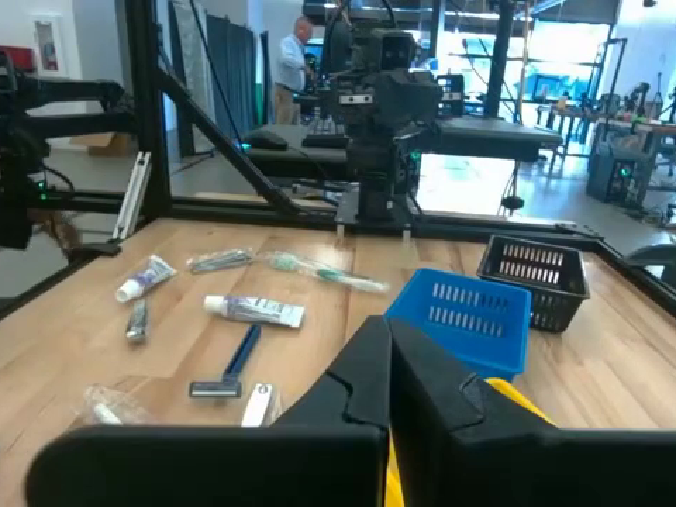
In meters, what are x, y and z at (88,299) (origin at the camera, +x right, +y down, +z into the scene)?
(-0.266, 0.049, 0.492)

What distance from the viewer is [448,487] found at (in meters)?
0.063

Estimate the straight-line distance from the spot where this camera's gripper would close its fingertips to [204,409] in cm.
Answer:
28.0

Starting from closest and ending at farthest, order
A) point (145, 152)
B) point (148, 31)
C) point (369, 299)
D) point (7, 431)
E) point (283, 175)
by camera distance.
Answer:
point (7, 431), point (369, 299), point (148, 31), point (145, 152), point (283, 175)

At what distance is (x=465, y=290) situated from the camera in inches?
18.25

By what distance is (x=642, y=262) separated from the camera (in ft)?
2.079

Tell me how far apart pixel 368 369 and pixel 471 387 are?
17 mm

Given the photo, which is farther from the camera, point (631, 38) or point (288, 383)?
point (631, 38)

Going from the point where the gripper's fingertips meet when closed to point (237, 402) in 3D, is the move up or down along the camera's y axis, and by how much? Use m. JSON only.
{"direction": "down", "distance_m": 0.095}

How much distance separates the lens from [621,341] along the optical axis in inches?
18.60

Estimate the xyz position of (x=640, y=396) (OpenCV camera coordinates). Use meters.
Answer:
(0.263, 0.124, 0.387)

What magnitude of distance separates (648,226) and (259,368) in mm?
4395

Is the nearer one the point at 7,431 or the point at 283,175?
the point at 7,431

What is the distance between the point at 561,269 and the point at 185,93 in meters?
0.593

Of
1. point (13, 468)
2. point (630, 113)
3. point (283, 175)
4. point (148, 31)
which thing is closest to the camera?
point (13, 468)

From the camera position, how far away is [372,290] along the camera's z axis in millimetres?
554

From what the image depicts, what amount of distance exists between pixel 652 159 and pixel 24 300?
15.950 feet

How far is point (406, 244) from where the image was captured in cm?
71.4

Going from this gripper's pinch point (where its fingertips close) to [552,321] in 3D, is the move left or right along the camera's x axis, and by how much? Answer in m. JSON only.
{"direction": "right", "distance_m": 0.214}

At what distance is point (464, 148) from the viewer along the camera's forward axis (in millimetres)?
1083

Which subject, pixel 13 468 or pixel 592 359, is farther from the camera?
pixel 592 359

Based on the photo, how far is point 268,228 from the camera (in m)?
0.740

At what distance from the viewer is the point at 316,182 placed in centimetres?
107.5

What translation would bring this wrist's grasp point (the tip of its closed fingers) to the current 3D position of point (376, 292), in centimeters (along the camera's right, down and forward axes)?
(3.3, 2.7, 44.3)

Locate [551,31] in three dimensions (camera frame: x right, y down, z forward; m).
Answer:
(2.095, -2.177, 4.424)

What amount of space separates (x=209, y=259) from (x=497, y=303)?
1.169ft

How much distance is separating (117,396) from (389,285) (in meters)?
0.327
